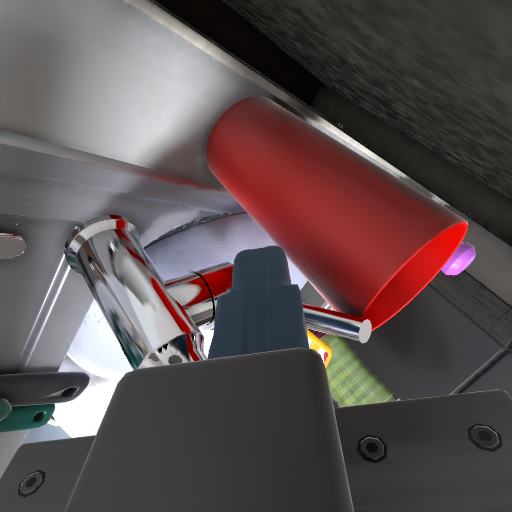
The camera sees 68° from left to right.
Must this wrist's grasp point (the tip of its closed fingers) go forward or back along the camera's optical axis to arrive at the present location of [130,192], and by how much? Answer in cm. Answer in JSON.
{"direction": "forward", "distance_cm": 4.4}

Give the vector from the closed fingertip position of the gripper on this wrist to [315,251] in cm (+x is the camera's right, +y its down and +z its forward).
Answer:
(2.2, -1.0, 0.6)

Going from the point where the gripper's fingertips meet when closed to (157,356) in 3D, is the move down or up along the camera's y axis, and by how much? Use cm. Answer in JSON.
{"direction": "down", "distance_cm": 3.5}

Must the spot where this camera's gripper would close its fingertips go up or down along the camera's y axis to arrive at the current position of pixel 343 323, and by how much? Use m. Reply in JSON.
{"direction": "down", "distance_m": 0.019}

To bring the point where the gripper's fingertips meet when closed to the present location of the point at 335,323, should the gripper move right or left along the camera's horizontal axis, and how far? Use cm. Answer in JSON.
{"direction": "right", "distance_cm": 2.9}

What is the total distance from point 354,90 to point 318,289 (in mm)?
1044

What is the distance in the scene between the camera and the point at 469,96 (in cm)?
41.5

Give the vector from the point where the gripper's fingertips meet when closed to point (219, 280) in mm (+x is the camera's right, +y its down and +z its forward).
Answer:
(-23, 5, 45)

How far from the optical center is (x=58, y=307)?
23.1 cm

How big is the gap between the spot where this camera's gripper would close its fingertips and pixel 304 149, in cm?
6.4

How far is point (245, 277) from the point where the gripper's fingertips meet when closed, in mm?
26

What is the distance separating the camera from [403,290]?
199mm

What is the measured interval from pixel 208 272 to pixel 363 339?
9.2 centimetres

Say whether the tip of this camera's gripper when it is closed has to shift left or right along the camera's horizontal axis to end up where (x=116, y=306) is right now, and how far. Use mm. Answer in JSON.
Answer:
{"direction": "left", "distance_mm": 69}

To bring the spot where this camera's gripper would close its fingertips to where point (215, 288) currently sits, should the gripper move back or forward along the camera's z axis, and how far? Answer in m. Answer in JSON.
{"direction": "forward", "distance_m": 0.041}

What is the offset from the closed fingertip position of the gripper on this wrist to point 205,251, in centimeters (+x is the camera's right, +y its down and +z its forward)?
(-3.7, -1.1, 9.2)

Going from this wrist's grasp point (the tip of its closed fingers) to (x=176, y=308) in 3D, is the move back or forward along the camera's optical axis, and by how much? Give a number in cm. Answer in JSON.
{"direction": "forward", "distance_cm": 2.1}

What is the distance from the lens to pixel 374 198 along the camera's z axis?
6.08 inches

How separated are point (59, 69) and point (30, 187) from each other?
0.054 m

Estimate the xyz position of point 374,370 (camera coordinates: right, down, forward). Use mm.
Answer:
(228, 220, 724)
